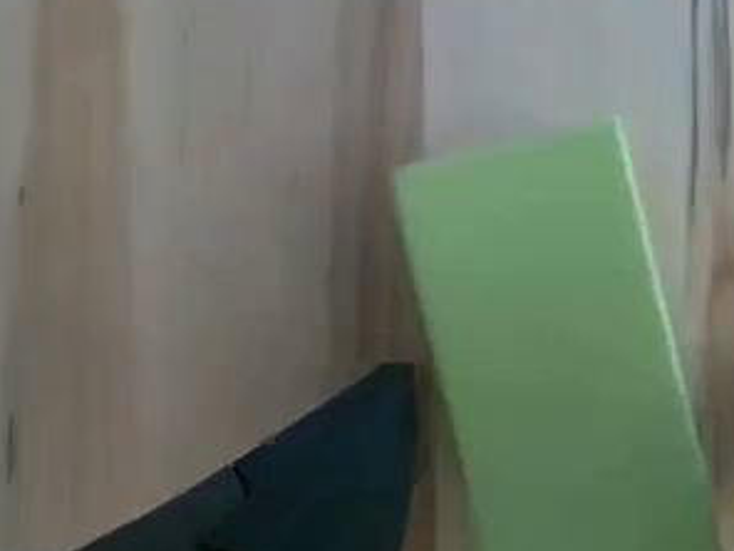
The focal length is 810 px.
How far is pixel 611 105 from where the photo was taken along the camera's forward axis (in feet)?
0.331

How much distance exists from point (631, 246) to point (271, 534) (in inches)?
1.93

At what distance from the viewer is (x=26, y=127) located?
124 millimetres

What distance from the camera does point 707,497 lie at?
3.40 inches

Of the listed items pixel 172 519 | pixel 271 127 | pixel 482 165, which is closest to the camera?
pixel 172 519

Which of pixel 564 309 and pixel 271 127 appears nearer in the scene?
pixel 564 309

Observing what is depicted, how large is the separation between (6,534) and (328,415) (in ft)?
0.208

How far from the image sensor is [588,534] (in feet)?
0.295

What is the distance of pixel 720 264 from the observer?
0.321 ft

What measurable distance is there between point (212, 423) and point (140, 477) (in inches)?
0.52

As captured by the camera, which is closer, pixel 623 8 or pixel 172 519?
pixel 172 519

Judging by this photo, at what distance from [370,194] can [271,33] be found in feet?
0.085

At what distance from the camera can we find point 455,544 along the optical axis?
109mm

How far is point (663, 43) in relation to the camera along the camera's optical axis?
9.9 cm

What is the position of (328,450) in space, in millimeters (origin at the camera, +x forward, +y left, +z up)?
(81, 3, -17)

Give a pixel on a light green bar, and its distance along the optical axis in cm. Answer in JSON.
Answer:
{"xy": [564, 418], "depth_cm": 9.0}

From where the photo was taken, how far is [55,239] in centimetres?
12.4

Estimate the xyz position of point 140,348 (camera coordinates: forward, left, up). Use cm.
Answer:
(12.1, 3.1, -1.0)
